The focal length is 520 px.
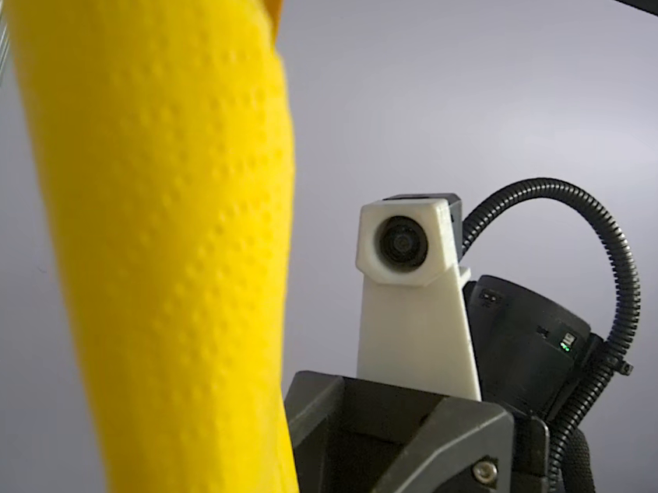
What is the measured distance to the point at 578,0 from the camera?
0.71m

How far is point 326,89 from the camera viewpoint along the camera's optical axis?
2.249 feet

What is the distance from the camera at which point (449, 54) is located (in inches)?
27.56

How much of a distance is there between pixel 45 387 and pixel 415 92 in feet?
2.03

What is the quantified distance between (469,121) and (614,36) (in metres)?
0.19

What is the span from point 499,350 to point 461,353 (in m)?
0.07

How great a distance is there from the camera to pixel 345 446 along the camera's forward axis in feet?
0.73

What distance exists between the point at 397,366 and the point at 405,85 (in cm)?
52.2

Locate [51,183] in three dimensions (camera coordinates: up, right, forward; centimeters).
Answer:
(0.6, -2.9, 5.0)

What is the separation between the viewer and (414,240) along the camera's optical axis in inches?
8.91

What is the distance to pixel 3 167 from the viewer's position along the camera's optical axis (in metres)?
0.66

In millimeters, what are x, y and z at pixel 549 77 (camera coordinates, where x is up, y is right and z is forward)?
(193, 257, 713)

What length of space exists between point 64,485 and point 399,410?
0.66 m

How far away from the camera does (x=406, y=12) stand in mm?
693

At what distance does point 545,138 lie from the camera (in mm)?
716

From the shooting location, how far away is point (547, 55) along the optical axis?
2.337 ft

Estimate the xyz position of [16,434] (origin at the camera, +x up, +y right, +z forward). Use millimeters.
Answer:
(-250, -442, 668)

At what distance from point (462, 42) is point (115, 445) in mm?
720
